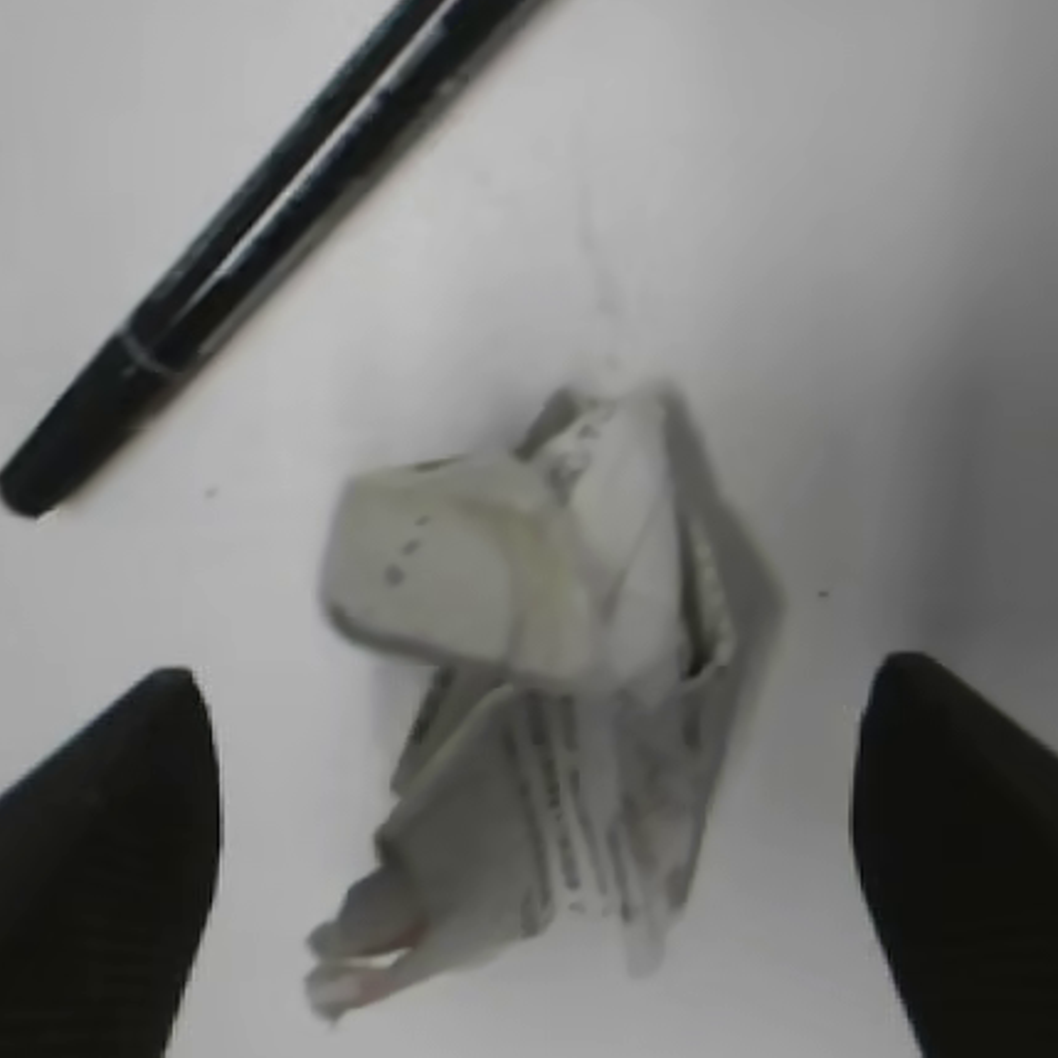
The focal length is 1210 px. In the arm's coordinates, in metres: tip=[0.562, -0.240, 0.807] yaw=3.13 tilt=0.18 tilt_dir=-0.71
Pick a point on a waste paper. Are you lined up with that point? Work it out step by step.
Waste paper: pixel (548, 699)
Going straight down, the gripper lands at: (547, 727)
Error right in the image ≈ 0.000 m
Error up in the image ≈ 0.004 m
Image right, in the arm's axes = (cos(yaw), sin(yaw)) = (cos(3.13), sin(3.13)) = (-1.000, 0.012)
Image up, in the arm's axes = (-sin(yaw), cos(yaw)) = (-0.012, -1.000)
Move = error right × image right + error up × image up = 0.000 × (-1.000, 0.012) + 0.004 × (-0.012, -1.000) = (0.000, -0.004) m
Goal = tip + move = (0.562, -0.240) + (0.000, -0.004) = (0.562, -0.244) m
Distance to move = √(0.000² + (-0.004)²) = 0.004 m
Lined up (within 0.02 m)? 0.004 < 0.02, so yes
